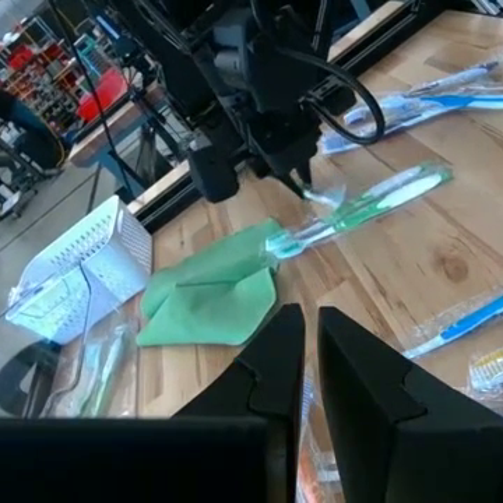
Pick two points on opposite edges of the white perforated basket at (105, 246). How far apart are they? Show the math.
True size ≈ 20.8 cm
Edges: (20, 324), (144, 229)
Size in pixels = sqrt((144 - 20)^2 + (324 - 229)^2) = 156 px
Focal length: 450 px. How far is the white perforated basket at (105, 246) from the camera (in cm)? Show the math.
Distance = focal length * true size / size in pixels = 450 * 20.8 / 156 = 60.0 cm
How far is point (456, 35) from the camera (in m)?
0.576
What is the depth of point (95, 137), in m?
1.628
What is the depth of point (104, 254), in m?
0.564
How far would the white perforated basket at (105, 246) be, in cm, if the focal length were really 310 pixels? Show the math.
Distance = focal length * true size / size in pixels = 310 * 20.8 / 156 = 41.3 cm
